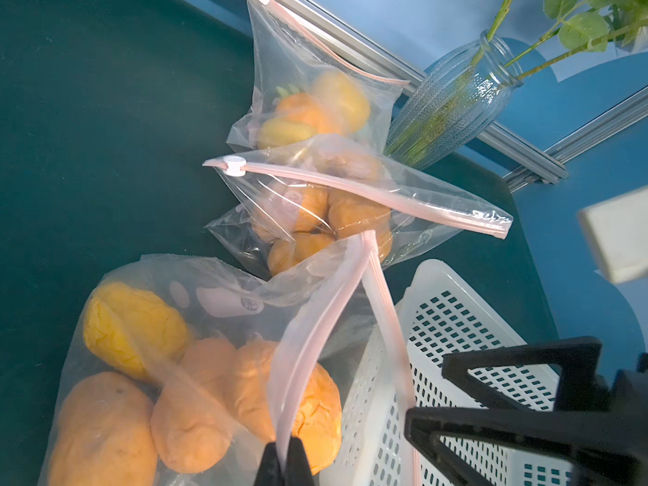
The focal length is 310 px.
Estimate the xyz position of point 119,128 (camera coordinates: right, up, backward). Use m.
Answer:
(-0.202, 0.105, -0.284)

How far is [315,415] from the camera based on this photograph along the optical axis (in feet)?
0.571

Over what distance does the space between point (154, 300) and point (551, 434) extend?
218mm

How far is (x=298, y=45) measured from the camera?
0.383 metres

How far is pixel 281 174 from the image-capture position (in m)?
0.231

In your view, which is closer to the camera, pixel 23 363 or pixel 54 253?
pixel 23 363

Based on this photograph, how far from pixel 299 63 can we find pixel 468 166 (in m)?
0.455

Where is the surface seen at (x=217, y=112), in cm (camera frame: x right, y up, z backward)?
(-12.9, 14.5, -36.3)

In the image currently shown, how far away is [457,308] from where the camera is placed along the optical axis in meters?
0.373

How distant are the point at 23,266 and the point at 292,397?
0.244 meters

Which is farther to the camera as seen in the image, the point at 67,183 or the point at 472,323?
the point at 472,323

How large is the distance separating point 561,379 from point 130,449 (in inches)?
9.59

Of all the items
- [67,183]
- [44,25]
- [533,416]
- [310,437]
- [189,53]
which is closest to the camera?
[533,416]

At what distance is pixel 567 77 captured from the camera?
605 millimetres

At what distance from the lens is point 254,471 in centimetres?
17.5

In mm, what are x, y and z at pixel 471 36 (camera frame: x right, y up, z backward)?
(215, 289, -517)

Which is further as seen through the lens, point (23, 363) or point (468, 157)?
point (468, 157)

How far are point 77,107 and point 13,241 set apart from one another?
0.134 metres

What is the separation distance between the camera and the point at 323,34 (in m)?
0.451

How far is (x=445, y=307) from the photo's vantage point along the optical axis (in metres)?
0.363

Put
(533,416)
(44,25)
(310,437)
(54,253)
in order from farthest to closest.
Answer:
(44,25) > (54,253) > (310,437) > (533,416)

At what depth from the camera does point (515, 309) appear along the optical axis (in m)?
0.585

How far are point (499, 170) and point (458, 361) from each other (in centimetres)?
66.8
